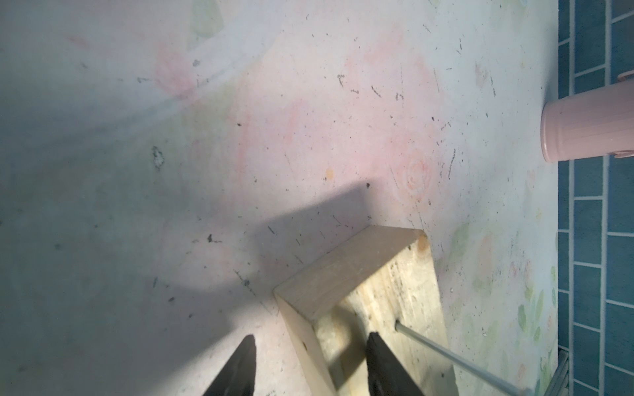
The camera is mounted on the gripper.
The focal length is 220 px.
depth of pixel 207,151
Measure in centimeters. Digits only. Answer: 9.5
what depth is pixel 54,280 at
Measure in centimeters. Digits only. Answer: 7.2
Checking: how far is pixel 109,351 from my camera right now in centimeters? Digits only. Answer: 8.0
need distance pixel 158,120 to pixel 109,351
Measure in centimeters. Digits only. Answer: 8.1
